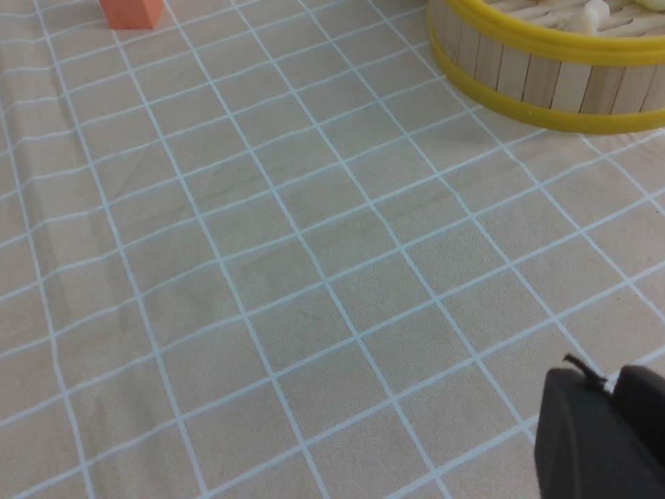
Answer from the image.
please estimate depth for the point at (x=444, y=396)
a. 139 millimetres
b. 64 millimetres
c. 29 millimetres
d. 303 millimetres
d.
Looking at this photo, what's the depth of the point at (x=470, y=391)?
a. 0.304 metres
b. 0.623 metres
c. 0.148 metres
a.
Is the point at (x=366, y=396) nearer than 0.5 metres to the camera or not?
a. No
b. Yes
b.
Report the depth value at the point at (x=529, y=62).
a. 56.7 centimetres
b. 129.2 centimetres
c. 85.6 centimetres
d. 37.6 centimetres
d.
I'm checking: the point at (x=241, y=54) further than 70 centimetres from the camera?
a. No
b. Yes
a.
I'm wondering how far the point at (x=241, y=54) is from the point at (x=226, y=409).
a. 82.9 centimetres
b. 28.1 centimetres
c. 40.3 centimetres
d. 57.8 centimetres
b.
